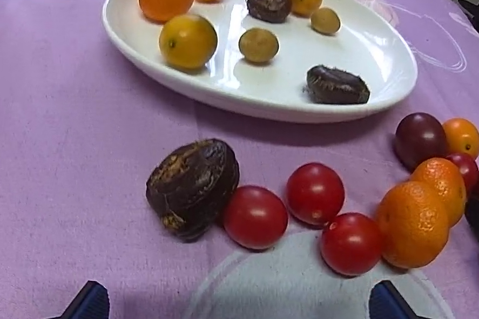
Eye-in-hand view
Operator: Depth to the cherry tomato at <256, 215>, please. No need to be exact.
Robot: It's about 14 centimeters away.
Operator: 1 centimeter: is the cherry tomato at <256, 215> wider than that?
Robot: yes
Operator: I'd like to know the distance between the white plate at <367, 47> and the cherry tomato at <256, 215>. No need to be exact.
Robot: roughly 23 centimeters
